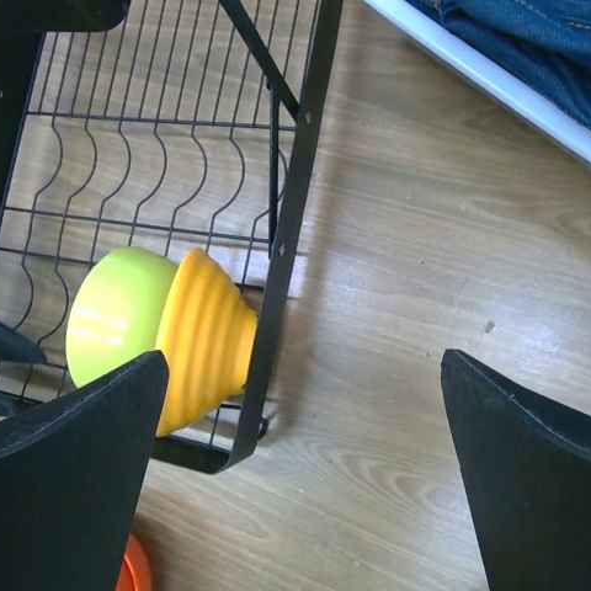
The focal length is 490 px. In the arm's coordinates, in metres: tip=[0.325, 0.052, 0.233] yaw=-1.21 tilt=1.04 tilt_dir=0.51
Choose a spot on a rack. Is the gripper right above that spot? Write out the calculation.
Rack: at (168, 142)
Where the gripper would land: (385, 366)
Offset right in the picture ≈ -0.184 m
Offset up in the picture ≈ 0.197 m
Picture right, in the arm's axes = (cos(yaw), sin(yaw)) = (cos(-1.21), sin(-1.21)) = (0.353, -0.936)
Picture up, in the arm's axes = (-sin(yaw), cos(yaw)) = (0.936, 0.353)
Move = offset right × picture right + offset up × picture up = -0.184 × (0.353, -0.936) + 0.197 × (0.936, 0.353) = (0.119, 0.242) m
Goal = tip + move = (0.325, 0.052) + (0.119, 0.242) = (0.444, 0.294) m
Distance to move = √(0.119² + 0.242²) = 0.270 m
Lined up (within 0.02 m)? 0.270 ≥ 0.02, so no
